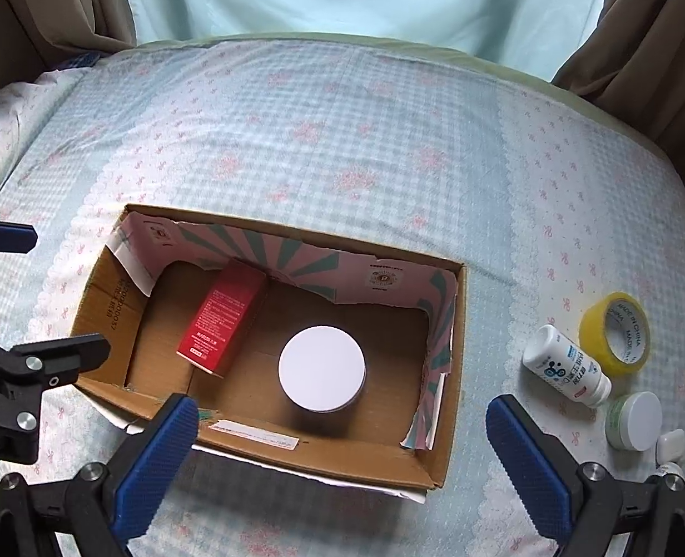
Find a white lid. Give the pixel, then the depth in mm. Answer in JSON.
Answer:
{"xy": [321, 369], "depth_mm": 259}

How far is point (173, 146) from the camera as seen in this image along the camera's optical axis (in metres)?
0.44

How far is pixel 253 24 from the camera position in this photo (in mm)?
763

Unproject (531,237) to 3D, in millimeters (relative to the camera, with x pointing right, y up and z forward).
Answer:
(231, 54, 371)

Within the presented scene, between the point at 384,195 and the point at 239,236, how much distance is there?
185 millimetres

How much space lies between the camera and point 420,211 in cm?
38.1

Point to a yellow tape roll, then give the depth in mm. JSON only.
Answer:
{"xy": [615, 333], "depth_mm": 320}

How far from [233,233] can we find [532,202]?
366mm

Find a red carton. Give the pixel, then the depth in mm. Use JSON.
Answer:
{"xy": [217, 321], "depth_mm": 289}

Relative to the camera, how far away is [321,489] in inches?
10.37

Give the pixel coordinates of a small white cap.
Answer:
[671, 444]

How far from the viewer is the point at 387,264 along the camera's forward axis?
0.872ft

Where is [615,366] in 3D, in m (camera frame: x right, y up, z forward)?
(0.297, -0.089, 0.273)

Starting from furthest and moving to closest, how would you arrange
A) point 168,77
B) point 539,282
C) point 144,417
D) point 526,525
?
1. point 168,77
2. point 539,282
3. point 526,525
4. point 144,417

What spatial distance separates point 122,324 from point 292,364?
7.27 inches

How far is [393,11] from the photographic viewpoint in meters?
0.67

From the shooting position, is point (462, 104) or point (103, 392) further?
point (462, 104)

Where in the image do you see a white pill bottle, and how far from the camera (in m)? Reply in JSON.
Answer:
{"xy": [567, 366], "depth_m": 0.267}

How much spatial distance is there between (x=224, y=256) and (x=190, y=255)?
0.136ft

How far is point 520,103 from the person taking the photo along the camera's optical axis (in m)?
0.48

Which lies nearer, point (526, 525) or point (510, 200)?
point (526, 525)

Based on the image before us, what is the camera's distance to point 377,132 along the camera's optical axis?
1.444 feet

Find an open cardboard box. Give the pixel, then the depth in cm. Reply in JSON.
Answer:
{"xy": [451, 383], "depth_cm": 21.6}
